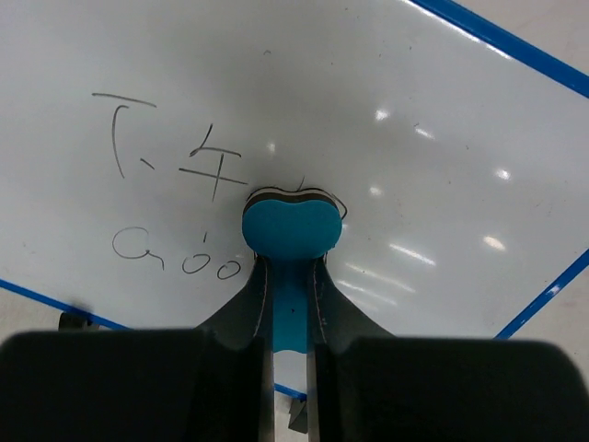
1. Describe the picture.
A dark gripper holds a teal-blue object over a blue-edged whiteboard with black handwritten marks on it.
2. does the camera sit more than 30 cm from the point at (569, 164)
No
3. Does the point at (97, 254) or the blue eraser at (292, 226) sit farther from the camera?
The point at (97, 254)
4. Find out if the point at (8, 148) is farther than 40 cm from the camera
No
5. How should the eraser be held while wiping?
Grip it firmly and keep its wiping side flat against the board with light, even pressure.
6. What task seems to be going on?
Wiping a whiteboard clean
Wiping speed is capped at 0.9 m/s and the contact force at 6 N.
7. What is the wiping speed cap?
The wiping speed is capped at 0.9 m/s.
